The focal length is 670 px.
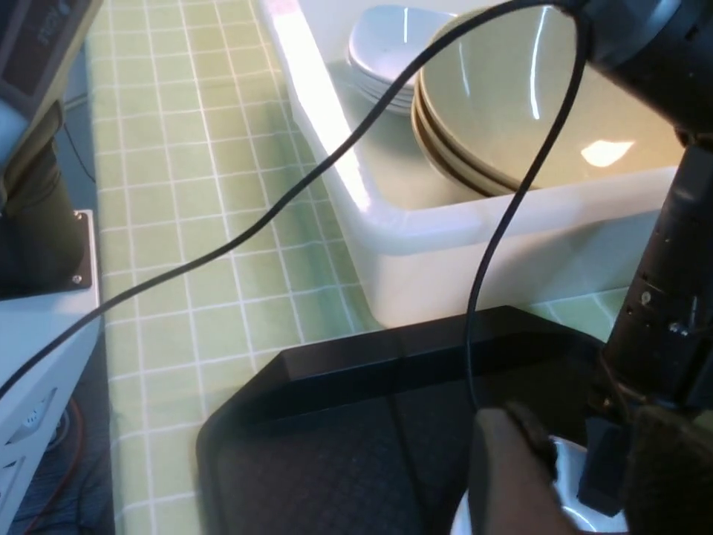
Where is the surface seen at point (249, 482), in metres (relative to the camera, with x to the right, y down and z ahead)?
(-0.067, 0.135, 0.420)

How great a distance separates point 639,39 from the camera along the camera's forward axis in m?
0.260

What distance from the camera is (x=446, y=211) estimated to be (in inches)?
15.43

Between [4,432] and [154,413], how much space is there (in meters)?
0.151

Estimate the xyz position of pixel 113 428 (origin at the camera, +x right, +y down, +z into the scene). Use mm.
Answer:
(-164, 109, 447)

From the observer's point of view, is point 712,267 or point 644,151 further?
point 644,151

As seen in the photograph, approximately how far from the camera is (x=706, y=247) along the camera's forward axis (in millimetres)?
292

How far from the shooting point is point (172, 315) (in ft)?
1.645

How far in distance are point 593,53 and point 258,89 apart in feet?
1.478

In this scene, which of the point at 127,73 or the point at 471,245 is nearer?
the point at 471,245

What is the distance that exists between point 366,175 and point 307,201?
0.578 feet

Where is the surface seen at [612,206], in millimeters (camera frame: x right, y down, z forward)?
(146, -35, 397)

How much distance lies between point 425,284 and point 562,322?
12.9 cm

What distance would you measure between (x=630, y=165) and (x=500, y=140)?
9.6 centimetres

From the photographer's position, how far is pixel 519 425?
112mm

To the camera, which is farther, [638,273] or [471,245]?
[471,245]

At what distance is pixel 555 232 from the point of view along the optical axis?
425 millimetres

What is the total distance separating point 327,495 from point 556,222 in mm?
214

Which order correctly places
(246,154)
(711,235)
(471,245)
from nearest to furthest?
(711,235)
(471,245)
(246,154)

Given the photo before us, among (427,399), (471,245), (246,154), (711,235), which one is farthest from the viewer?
(246,154)

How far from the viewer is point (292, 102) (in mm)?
471

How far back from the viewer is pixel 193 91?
0.665 meters

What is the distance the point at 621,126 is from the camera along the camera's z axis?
1.770 feet
